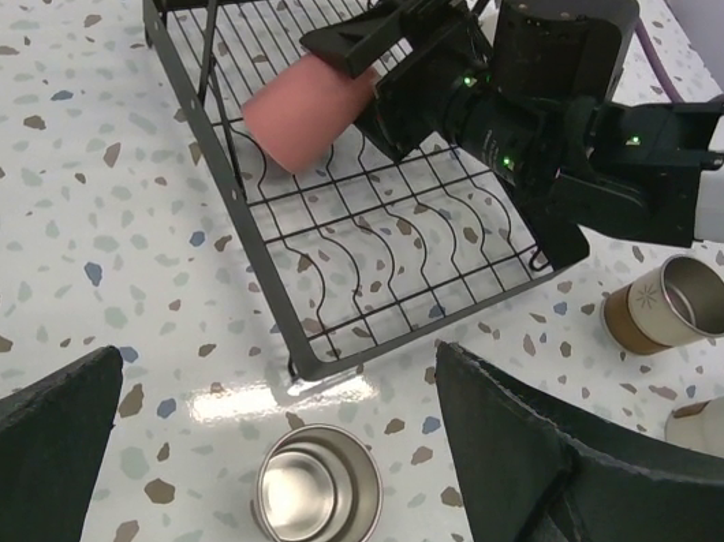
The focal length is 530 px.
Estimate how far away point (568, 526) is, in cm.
7.5
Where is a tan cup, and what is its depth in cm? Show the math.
Location: (665, 296)
Opposite edges: (658, 268), (678, 346)
Span in the image = √((678 - 658)² + (346 - 268)²) = 81 px
Actual span ≈ 7.3 cm
Depth = focal length × actual span / span in the image = 530 × 7.3 / 81 = 47.8 cm
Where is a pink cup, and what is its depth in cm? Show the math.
Location: (308, 105)
Opposite edges: (281, 73), (341, 133)
Span in the image = √((341 - 281)² + (133 - 73)²) = 85 px
Actual span ≈ 6.8 cm
Depth = focal length × actual span / span in the image = 530 × 6.8 / 85 = 42.4 cm
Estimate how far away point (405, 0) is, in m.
0.375
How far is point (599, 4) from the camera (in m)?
0.269
